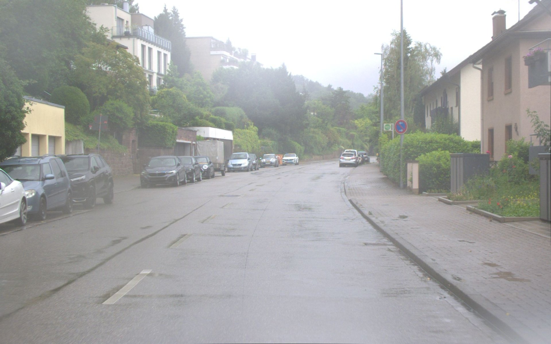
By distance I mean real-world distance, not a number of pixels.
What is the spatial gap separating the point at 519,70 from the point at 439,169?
864 centimetres

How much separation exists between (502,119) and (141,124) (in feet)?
87.4

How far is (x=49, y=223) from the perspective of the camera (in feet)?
75.4

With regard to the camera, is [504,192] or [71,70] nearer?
[504,192]

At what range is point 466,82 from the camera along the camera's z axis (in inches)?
2643

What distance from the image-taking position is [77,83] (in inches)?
2530

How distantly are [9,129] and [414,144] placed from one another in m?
16.1

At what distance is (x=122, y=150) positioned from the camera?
57.8 meters

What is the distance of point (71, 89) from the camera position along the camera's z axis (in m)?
55.9

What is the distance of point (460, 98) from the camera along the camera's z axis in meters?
70.4

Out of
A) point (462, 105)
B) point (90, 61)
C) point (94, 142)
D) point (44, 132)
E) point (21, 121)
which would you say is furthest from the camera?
point (462, 105)

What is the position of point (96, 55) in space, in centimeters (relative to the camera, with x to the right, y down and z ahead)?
(-1148, -730, 6371)

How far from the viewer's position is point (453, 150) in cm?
3759

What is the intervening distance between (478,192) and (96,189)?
11.1 meters

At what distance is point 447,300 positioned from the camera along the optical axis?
35.0 feet

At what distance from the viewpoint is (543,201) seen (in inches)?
915

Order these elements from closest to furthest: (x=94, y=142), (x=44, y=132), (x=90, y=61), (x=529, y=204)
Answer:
(x=529, y=204)
(x=44, y=132)
(x=94, y=142)
(x=90, y=61)

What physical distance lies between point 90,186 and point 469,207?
10.9m

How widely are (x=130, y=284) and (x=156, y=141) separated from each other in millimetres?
54446

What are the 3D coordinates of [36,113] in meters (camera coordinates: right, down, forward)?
(-9.56, -2.22, 39.68)

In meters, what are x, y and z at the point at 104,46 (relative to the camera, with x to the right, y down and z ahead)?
(-10.70, -7.71, 62.27)

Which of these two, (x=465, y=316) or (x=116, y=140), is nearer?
(x=465, y=316)
